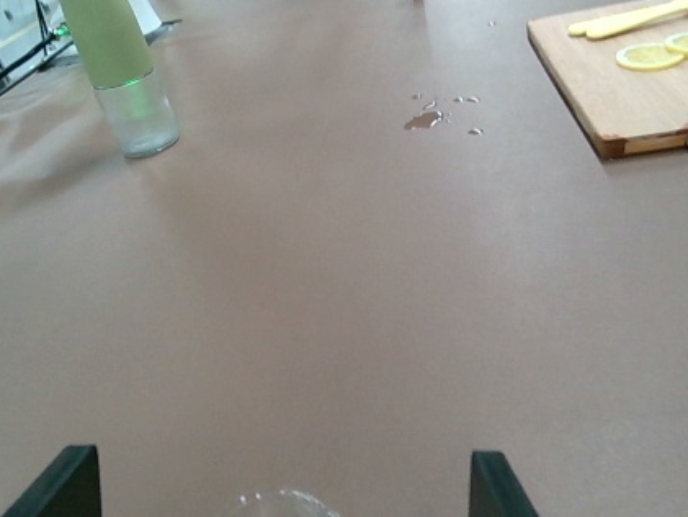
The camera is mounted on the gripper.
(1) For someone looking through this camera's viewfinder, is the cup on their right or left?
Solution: left
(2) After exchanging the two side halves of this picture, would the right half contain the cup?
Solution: yes
